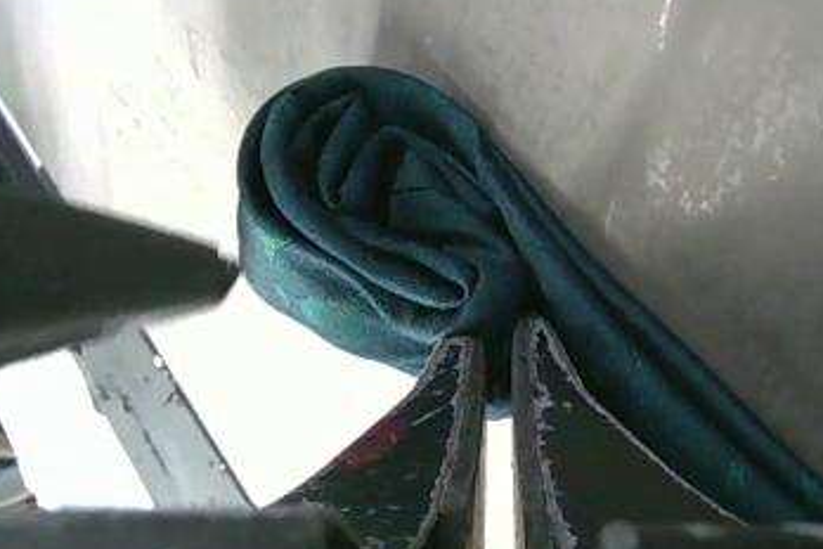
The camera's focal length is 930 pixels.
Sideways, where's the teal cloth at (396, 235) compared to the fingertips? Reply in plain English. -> It comes to 0.016 m left.
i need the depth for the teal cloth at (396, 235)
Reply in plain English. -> It's 0.137 m away.
